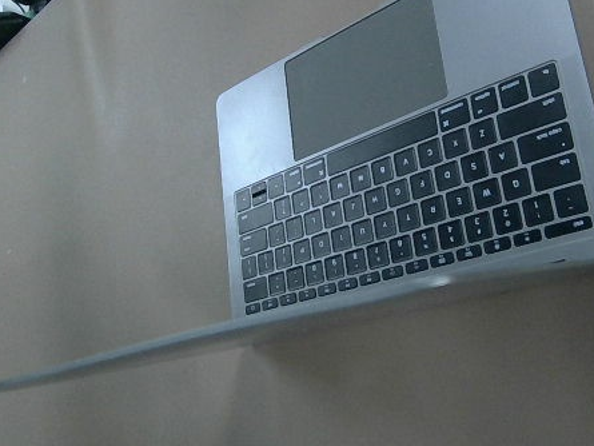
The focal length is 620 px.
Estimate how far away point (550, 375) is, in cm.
34.6
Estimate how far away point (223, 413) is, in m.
0.50
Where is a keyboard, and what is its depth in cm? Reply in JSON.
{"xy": [474, 178], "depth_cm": 37.8}
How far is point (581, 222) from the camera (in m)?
0.34
